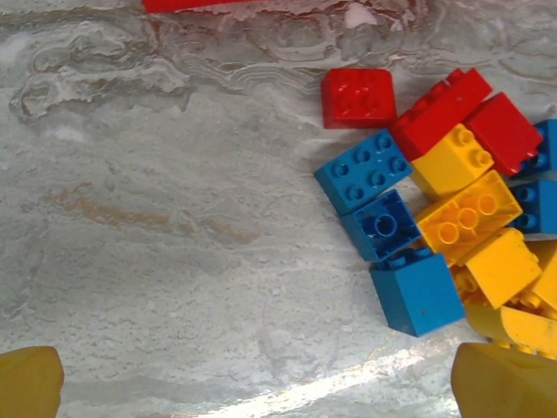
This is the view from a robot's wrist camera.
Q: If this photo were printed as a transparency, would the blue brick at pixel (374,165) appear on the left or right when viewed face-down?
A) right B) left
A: B)
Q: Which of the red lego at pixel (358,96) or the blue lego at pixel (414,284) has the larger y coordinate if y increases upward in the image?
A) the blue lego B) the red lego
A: B)
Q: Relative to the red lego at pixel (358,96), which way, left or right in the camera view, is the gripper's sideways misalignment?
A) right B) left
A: B)
